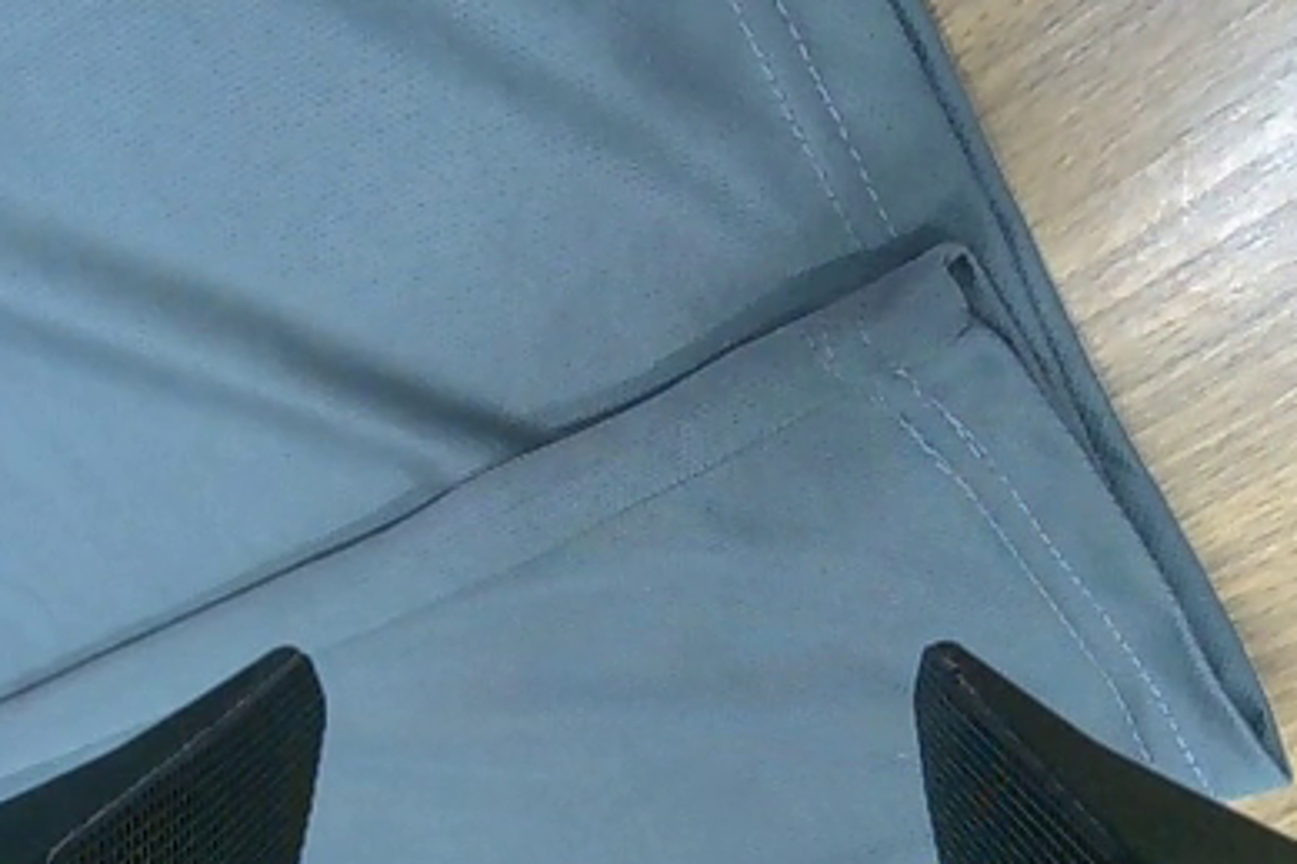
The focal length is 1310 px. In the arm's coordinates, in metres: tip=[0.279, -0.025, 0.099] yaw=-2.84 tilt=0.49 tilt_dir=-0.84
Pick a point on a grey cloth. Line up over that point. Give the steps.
Grey cloth: pixel (228, 178)
Going straight down, the gripper lands at: (730, 413)
Gap right in the image ≈ -0.088 m
Gap up in the image ≈ 0.038 m
Image right, in the arm's axes = (cos(yaw), sin(yaw)) = (cos(-2.84), sin(-2.84)) = (-0.955, -0.297)
Image up, in the arm's axes = (-sin(yaw), cos(yaw)) = (0.297, -0.955)
Move = gap right × image right + gap up × image up = -0.088 × (-0.955, -0.297) + 0.038 × (0.297, -0.955) = (0.095, -0.010) m
Target = tip + move = (0.279, -0.025) + (0.095, -0.010) = (0.374, -0.035) m
Distance to move = √(0.095² + (-0.010)²) = 0.096 m
Lined up before the move (within 0.02 m)? 0.096 ≥ 0.02, so no
